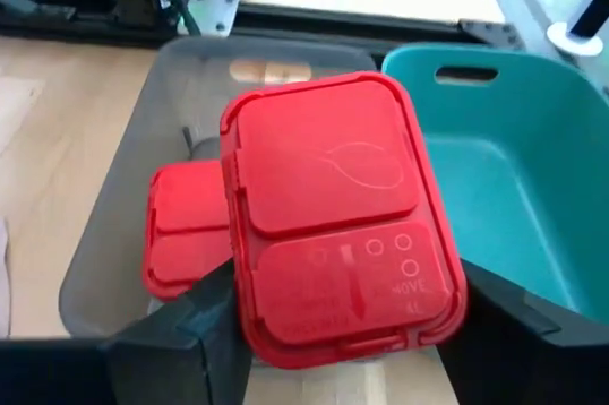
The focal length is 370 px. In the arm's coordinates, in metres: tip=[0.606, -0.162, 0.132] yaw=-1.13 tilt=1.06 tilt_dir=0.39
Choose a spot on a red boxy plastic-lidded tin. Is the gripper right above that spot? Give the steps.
Red boxy plastic-lidded tin: pixel (342, 215)
Where the gripper would land: (335, 266)
Offset right in the image ≈ -0.005 m
Offset up in the image ≈ -0.008 m, after correcting for the viewing angle (in raw pixels, the point is above the landing spot)
Image right, in the arm's axes = (cos(yaw), sin(yaw)) = (cos(-1.13), sin(-1.13)) = (0.427, -0.904)
Image up, in the arm's axes = (-sin(yaw), cos(yaw)) = (0.904, 0.427)
Move = offset right × image right + offset up × image up = -0.005 × (0.427, -0.904) + (-0.008) × (0.904, 0.427) = (-0.009, 0.001) m
Goal = tip + move = (0.606, -0.162) + (-0.009, 0.001) = (0.597, -0.161) m
Distance to move = √((-0.009)² + 0.001²) = 0.009 m
Lined up (within 0.02 m)? 0.009 < 0.02, so yes
